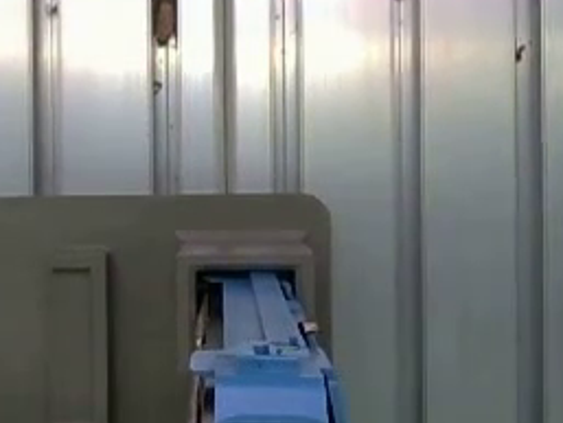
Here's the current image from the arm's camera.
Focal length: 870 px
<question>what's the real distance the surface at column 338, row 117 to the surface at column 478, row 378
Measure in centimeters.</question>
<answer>About 9.8cm</answer>
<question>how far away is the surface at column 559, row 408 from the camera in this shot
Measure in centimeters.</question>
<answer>About 30.0cm</answer>
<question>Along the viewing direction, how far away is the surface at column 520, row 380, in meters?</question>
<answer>About 0.300m</answer>
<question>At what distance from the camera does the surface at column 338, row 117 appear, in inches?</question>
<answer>About 11.4in</answer>
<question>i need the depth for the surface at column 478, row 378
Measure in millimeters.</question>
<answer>About 298mm</answer>
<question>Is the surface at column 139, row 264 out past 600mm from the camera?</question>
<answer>No</answer>
